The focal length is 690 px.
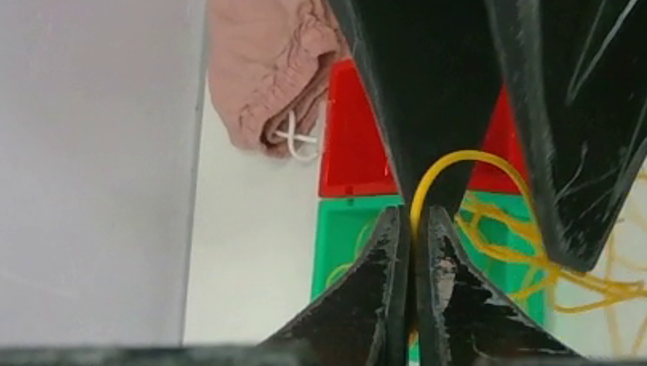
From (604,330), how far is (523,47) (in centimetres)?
40.5

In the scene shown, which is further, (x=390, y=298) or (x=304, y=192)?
(x=304, y=192)

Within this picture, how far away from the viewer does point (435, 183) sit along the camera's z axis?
195 mm

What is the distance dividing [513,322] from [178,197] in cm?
77.9

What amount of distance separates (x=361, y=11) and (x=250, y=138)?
52.7 cm

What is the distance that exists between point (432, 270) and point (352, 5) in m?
0.10

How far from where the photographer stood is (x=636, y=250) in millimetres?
472

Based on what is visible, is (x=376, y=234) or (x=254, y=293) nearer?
(x=376, y=234)

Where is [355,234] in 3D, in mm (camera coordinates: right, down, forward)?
(28, 42, 580)

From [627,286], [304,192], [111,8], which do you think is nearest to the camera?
[627,286]

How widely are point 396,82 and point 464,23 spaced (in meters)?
0.03

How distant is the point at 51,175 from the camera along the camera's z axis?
2.405 feet

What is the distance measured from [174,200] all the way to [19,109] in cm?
19.4

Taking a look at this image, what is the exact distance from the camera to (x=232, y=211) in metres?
0.77

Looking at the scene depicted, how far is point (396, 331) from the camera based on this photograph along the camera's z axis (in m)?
0.09

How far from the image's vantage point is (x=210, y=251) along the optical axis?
786mm

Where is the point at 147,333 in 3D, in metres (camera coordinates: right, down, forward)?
(-0.184, 0.159, 0.788)

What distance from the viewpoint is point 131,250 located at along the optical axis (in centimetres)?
78.8

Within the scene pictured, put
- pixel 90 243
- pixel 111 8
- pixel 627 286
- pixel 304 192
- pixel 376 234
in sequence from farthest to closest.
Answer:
pixel 111 8 > pixel 90 243 > pixel 304 192 > pixel 627 286 > pixel 376 234

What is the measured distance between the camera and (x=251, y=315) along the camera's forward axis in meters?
0.73

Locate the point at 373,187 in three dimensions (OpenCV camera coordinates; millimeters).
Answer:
(40, 3, 543)

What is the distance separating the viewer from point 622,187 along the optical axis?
144 mm

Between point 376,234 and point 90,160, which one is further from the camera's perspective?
point 90,160
